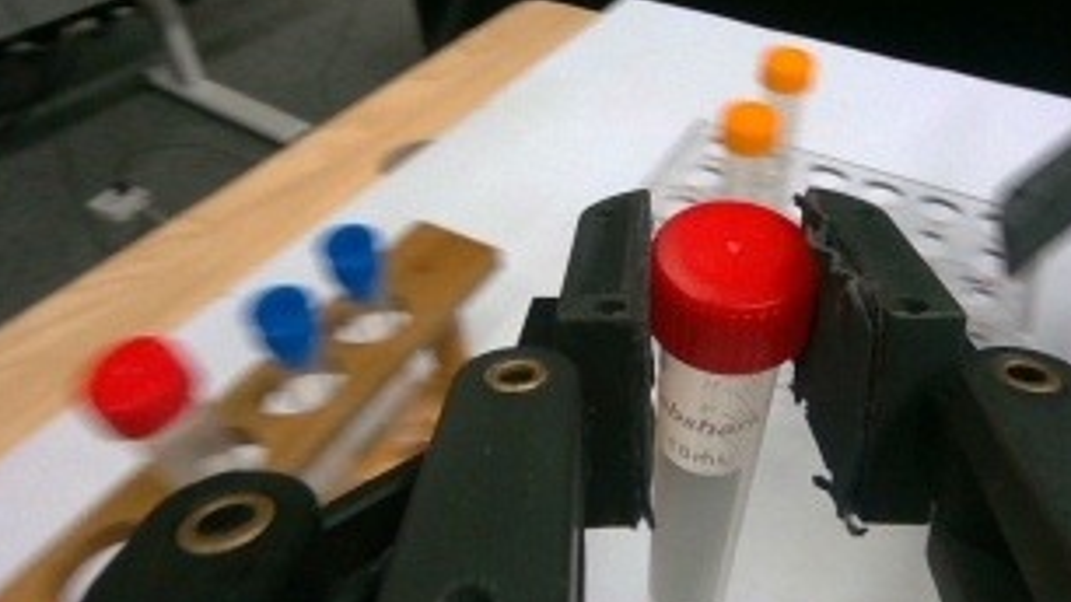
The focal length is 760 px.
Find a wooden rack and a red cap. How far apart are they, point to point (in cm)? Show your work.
Wooden rack: pixel (316, 372), depth ≈ 21.3 cm
Red cap: pixel (138, 383), depth ≈ 15.9 cm
Difference in the image plane ≈ 1.6 cm
Depth difference = 21.3 - 15.9 = 5.4 cm
Distance = √(difference in the image plane² + depth difference²) = √(1.6² + 5.4²) = 5.6 cm
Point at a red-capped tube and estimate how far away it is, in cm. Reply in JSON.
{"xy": [722, 386], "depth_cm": 9.1}
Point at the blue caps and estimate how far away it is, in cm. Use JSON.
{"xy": [285, 327], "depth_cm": 18.7}
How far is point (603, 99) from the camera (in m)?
0.507
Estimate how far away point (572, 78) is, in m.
0.527
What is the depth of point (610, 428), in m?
0.078
